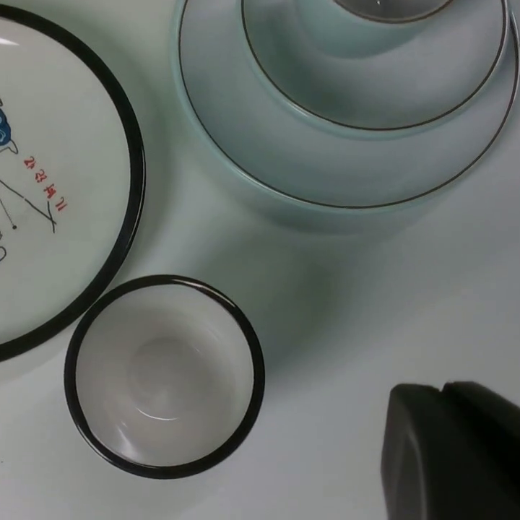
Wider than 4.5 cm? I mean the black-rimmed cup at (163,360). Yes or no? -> yes
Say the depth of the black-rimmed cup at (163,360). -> Looks like 12.4 in.
